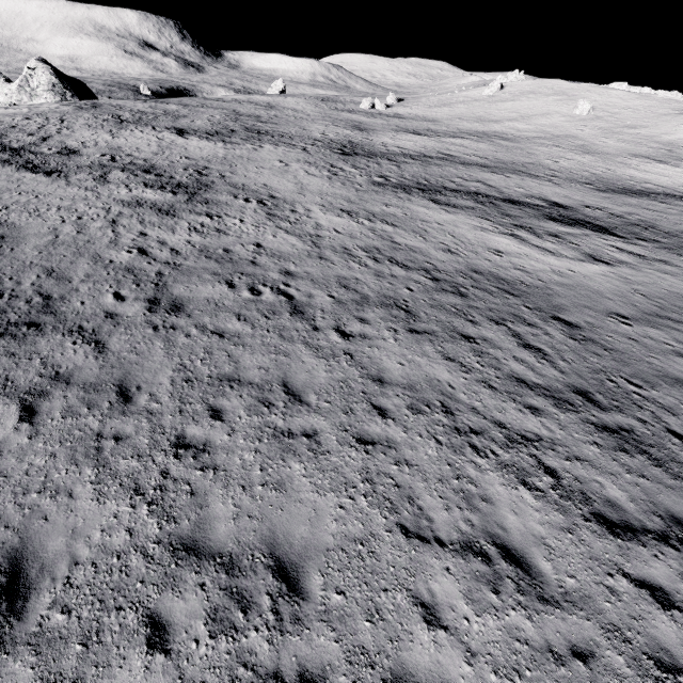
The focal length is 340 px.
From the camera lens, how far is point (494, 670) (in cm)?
498

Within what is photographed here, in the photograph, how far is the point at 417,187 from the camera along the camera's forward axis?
28.1 meters

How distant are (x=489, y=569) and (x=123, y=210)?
21.9 metres

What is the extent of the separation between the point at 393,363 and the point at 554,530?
537 cm

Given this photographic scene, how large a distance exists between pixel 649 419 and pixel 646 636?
228 inches

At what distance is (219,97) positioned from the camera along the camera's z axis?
78.6m

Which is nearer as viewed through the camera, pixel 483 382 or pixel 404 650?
pixel 404 650

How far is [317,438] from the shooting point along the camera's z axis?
7.91m

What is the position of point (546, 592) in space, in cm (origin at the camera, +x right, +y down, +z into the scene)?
(350, 428, 582)

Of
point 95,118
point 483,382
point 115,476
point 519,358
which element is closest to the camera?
point 115,476

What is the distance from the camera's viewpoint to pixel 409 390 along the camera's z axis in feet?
30.9

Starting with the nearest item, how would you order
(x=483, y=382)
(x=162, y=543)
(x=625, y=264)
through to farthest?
(x=162, y=543)
(x=483, y=382)
(x=625, y=264)

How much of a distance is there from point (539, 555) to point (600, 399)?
5.58 metres

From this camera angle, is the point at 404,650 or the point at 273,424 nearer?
the point at 404,650

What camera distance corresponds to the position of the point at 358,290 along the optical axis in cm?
1356

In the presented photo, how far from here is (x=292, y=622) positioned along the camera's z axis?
5.22m

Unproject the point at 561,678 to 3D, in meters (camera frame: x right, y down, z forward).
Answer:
(3.21, 4.91, 4.98)

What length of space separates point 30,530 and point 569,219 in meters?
30.8

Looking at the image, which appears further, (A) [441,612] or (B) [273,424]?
(B) [273,424]

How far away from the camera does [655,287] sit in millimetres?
16219

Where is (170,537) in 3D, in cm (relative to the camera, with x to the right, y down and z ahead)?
(-302, 345, 601)

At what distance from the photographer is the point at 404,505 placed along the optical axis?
6824 mm

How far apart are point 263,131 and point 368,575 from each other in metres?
52.1
